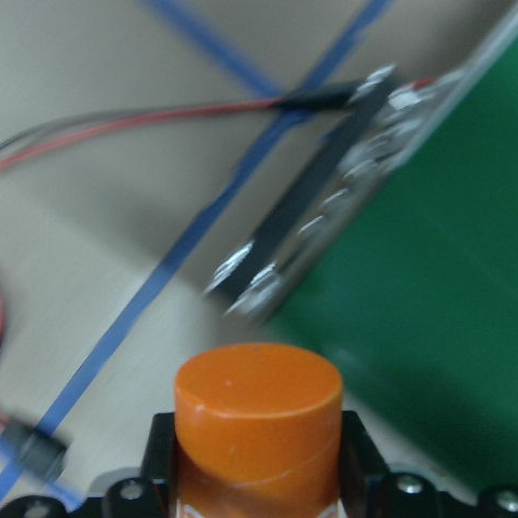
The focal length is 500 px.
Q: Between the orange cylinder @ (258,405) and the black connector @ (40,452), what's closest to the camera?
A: The nearer one is the orange cylinder.
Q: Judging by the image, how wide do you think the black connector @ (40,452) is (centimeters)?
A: Best guess: 2.3 cm.
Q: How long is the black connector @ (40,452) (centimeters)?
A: I'd put the black connector @ (40,452) at 4.0 cm.
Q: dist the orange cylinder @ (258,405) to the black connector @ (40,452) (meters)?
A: Roughly 0.218 m.
